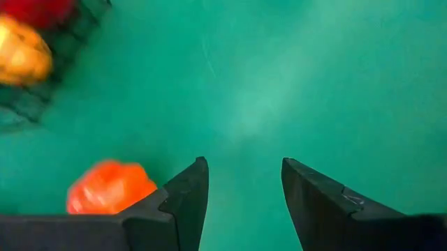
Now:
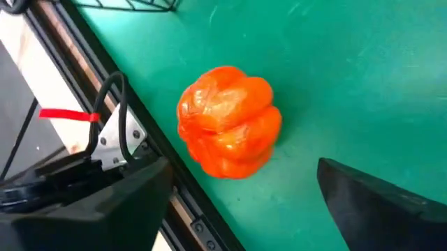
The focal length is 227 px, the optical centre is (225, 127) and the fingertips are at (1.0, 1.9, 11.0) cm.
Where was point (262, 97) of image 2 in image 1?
[139, 177]
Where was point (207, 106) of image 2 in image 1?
[98, 196]
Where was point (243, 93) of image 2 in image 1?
[124, 178]
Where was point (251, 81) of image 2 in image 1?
[129, 168]
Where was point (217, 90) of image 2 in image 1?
[103, 182]
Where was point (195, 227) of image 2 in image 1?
out of view
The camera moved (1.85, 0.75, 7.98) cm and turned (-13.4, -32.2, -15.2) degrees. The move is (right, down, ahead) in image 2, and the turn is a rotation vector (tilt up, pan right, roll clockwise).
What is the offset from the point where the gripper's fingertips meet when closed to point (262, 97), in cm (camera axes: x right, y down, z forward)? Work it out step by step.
Match in image 1: (139, 177)
Lens distortion: small
With the camera's turn undone = (139, 177) rotated by (13.4, 32.2, 15.2) degrees = (268, 115)
Parallax in y = 115 - 97 = 18 px
Pixels from centre = 115 - 127 = -12 px
Depth = (focal length · move down - pixels from centre · move ahead) / parallax = (227 · 0.75 - (-12) · 7.98) / 18 = (170.25 - (-95.76)) / 18 = 266.01 / 18 = 14.8 cm
Right of the camera = (x - centre x) · depth / focal length = (262 - 225) · 14.8 / 227 = 2.4 cm
Down from the camera = (y - centre y) · depth / focal length = (97 - 127) · 14.8 / 227 = -2.0 cm
From the fingertips = (right, down, depth) - fingertips = (2.4, -2.0, 14.8) - (1.0, 1.9, 11.0) = (1.4, -3.9, 3.8) cm
Between the fingers? no
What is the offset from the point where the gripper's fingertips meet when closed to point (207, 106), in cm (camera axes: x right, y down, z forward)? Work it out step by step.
Match in image 1: (98, 196)
Lens distortion: small
With the camera's turn undone = (98, 196) rotated by (13.4, 32.2, 15.2) degrees = (233, 121)
Parallax in x = 233 - 207 = 26 px
Pixels from centre = 233 - 225 = 8 px
Depth = (focal length · move right - pixels from centre · move ahead) / parallax = (227 · 1.85 - 8 · 7.98) / 26 = (419.95 - 63.84) / 26 = 356.11 / 26 = 13.7 cm
Right of the camera = (x - centre x) · depth / focal length = (207 - 225) · 13.7 / 227 = -1.1 cm
Down from the camera = (y - centre y) · depth / focal length = (106 - 127) · 13.7 / 227 = -1.3 cm
From the fingertips = (right, down, depth) - fingertips = (-1.1, -1.3, 13.7) - (1.0, 1.9, 11.0) = (-2.1, -3.2, 2.7) cm
Between the fingers? no
